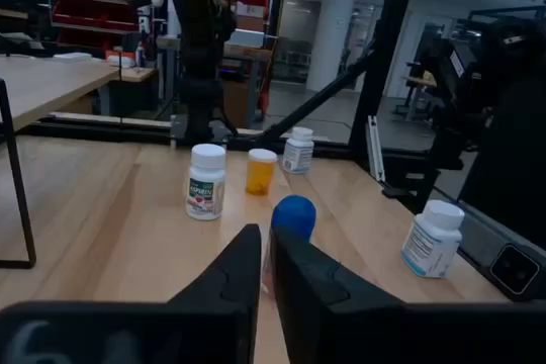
Input: Suppose the cluttered worktable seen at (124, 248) stays put and the white cap seen at (208, 153) gets nudged away from it. Seen from the camera, does the white cap seen at (208, 153) slide left or right?
Output: right
Input: On a slide of this picture viewed from its printed side, which way from the white bottle seen at (433, 242) is the cluttered worktable, left or right?
Output: left
Input: To shift the view from the white cap seen at (208, 153) toward the white bottle seen at (433, 242), should the camera pan right or left?
Output: right
Input: In top-left-origin pixel coordinates, is the y of the cluttered worktable minus the y of the white cap seen at (208, 153) positive or negative?
Output: positive
